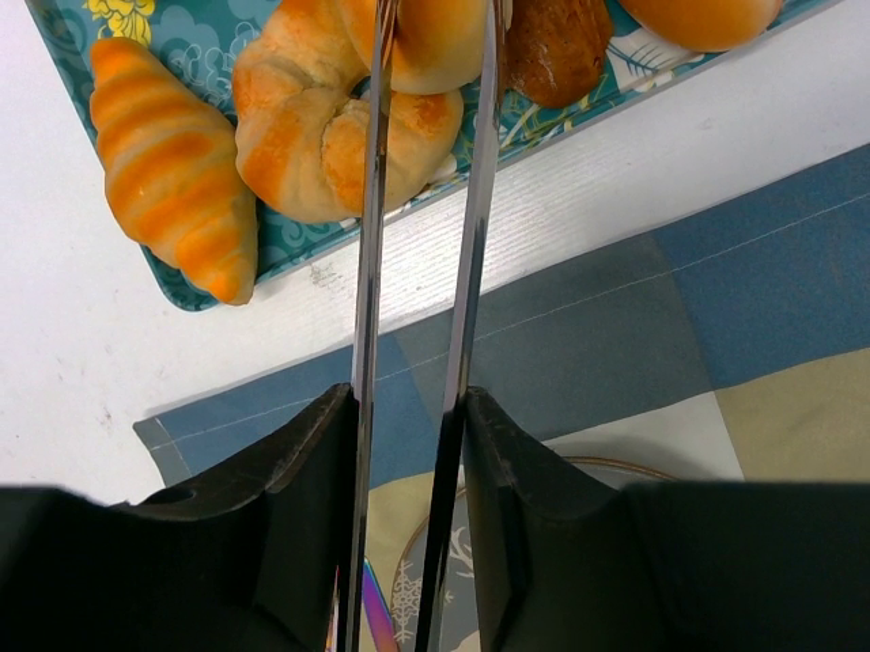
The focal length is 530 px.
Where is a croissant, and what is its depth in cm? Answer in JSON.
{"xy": [180, 197], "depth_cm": 25.3}
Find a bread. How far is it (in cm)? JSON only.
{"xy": [301, 136], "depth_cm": 22.8}
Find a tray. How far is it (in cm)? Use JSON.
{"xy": [197, 37], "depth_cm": 28.3}
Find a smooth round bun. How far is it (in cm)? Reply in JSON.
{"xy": [702, 26], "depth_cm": 20.0}
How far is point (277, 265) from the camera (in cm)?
29.5
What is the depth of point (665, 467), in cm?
25.8
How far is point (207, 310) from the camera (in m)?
0.319
